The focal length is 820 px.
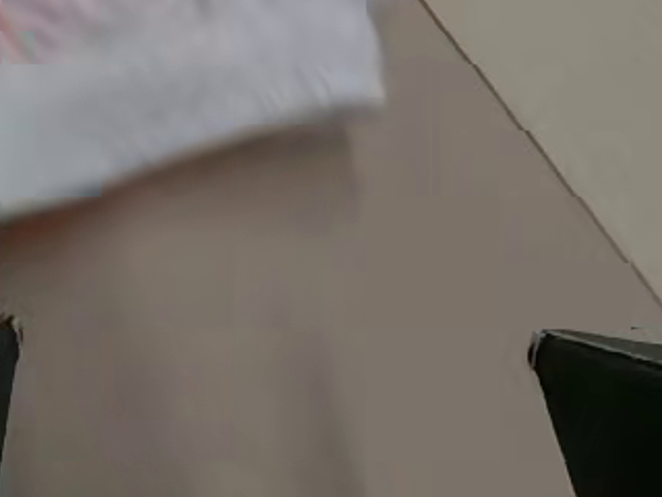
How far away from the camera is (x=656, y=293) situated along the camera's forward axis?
0.959ft

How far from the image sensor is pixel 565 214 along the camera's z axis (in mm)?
278

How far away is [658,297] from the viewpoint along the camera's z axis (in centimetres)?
29.1

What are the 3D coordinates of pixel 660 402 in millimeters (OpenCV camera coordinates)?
(30, 14, 79)

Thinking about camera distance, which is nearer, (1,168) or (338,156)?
(1,168)

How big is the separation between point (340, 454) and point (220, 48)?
0.10 metres

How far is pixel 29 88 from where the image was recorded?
162 mm

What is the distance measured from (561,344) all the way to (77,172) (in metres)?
0.10

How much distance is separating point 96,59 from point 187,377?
2.82 inches

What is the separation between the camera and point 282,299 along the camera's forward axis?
0.642 ft

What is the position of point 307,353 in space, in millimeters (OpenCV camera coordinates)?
(-6, 25, 195)

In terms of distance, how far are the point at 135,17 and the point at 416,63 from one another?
103mm

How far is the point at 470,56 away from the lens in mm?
278

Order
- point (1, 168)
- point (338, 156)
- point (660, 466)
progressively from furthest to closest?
point (338, 156) → point (1, 168) → point (660, 466)

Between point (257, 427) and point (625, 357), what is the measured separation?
10.8cm

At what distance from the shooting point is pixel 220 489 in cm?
16.9

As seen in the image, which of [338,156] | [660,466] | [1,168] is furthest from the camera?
[338,156]

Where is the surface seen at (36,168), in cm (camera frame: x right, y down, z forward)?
(-5.8, -1.6, 15.6)

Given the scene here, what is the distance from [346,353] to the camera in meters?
0.20

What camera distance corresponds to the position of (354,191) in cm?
22.1

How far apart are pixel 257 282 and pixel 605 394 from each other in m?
0.11
